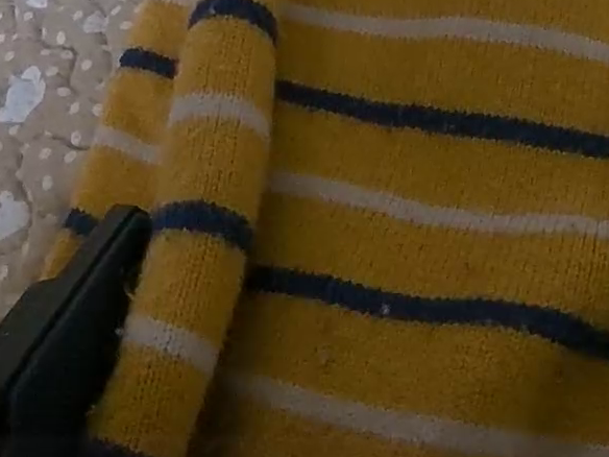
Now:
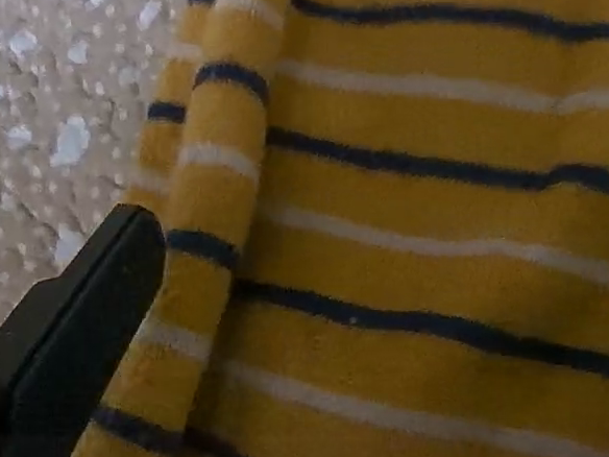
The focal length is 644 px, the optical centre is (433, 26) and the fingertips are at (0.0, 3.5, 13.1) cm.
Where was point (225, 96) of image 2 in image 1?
[230, 35]
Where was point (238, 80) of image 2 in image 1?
[243, 16]
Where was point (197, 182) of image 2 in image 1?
[196, 140]
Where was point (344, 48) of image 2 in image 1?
out of view
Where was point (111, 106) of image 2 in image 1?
[72, 56]
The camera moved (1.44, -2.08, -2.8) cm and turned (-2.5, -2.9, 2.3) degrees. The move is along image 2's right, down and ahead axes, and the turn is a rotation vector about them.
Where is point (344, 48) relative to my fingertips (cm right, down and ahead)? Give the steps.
Same point in image 1: out of view, so can't triangulate
Depth ~ 17.2 cm
Right of the camera = (x - centre x) * depth / focal length = (344 - 433) * 17.2 / 644 = -2.4 cm
Down from the camera = (y - centre y) * depth / focal length = (48 - 26) * 17.2 / 644 = 0.6 cm
From the fingertips = (right, down, depth) - fingertips = (-2.4, 0.6, 17.2) - (0.0, 3.5, 13.1) = (-2.4, -2.9, 4.1) cm
Between the fingers? no
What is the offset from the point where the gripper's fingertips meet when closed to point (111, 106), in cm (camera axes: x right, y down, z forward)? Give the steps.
Same point in image 1: (72, 56)
Lens distortion: large, but it mostly cancels out here
With the camera's turn undone = (72, 56) rotated by (2.5, 2.9, -2.3) degrees = (115, 41)
Shift in y = 41 - 106 = -65 px
Pixels from centre = 41 - 26 = 15 px
Depth = (focal length * move down - pixels from centre * move ahead) / shift = (644 * (-2.08) - 15 * (-2.8)) / (-65) = (-1339.52 - (-42)) / (-65) = -1297.52 / (-65) = 20.0 cm
Right of the camera ~ -11.1 cm
Down from the camera ~ 2.8 cm
From the fingertips = (right, down, depth) - fingertips = (-11.1, 2.8, 20.0) - (0.0, 3.5, 13.1) = (-11.1, -0.7, 6.9) cm
Between the fingers? no
